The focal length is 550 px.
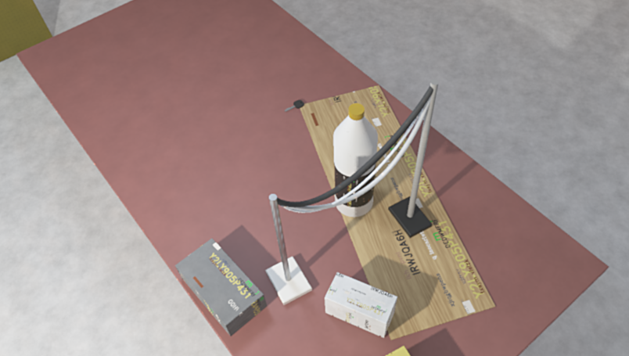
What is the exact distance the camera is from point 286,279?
1.145m

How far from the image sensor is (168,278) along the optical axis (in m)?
1.857

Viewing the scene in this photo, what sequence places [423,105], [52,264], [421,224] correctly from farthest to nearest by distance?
[52,264], [421,224], [423,105]

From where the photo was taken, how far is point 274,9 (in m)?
1.709

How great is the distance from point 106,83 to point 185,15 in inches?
13.49

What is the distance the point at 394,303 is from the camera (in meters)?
1.049

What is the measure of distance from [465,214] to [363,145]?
1.132 feet

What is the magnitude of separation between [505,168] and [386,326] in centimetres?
120.0

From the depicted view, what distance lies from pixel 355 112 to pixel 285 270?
0.347 m

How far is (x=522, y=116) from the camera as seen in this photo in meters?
2.207

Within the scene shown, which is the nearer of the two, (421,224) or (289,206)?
(289,206)

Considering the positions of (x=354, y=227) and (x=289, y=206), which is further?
(x=354, y=227)

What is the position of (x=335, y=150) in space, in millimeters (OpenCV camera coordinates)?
(42, -55, 1104)

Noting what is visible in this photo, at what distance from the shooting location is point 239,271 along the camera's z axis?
112.1 centimetres

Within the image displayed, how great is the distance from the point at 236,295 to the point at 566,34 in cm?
209.9

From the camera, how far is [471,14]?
8.506ft

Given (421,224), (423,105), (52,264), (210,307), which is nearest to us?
(423,105)

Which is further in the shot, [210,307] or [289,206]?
[210,307]

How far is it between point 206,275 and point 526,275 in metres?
0.665

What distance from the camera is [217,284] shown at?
1.107 m

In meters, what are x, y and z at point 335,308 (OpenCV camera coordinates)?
(0.041, 0.257, 1.081)

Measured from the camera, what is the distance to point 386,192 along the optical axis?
128.9 centimetres

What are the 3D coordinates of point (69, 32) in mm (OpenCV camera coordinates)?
(-748, -444, 1686)
